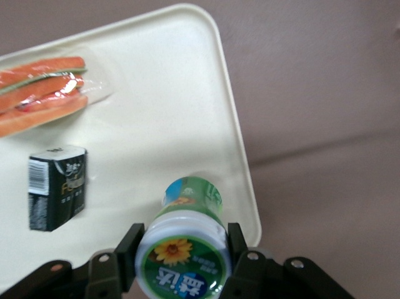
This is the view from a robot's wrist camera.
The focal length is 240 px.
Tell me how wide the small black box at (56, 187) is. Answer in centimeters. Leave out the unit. 5.6
